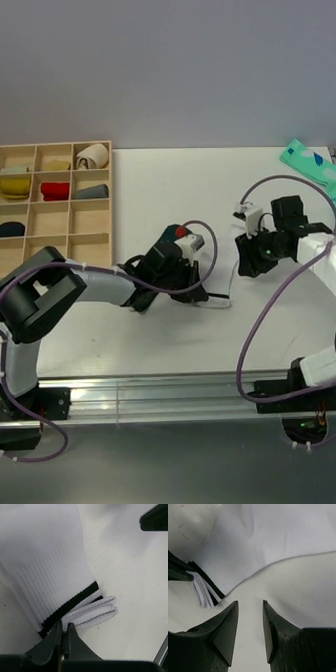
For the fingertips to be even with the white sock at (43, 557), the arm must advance 40 mm.
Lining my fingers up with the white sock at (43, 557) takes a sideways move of 19 mm left.
